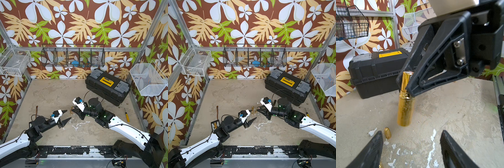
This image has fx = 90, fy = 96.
- So how far away from us is the table near (x=461, y=116) in this picture? Report lengths in mm.
- 375 millimeters
- Between the surface at (x=430, y=118) and the surface at (x=494, y=151), which is nearer the lens?
- the surface at (x=494, y=151)
- Tell me which of the surface at (x=366, y=86) and the surface at (x=401, y=34) sits nearer to the lens.
- the surface at (x=366, y=86)
- Please tell me the depth of the surface at (x=482, y=100) as seen from the camera. Report lengths in mm.
- 444 millimeters
- Estimate the distance from the camera to the surface at (x=489, y=151). Report lengths in mm.
- 278 millimeters
- Give the depth of the surface at (x=385, y=86) relative to the camera. Report lengths in mm.
- 489 millimeters
- How far do you reckon the surface at (x=385, y=86) is from the table near (x=461, y=116)? Report lengths in mm.
- 374 millimeters
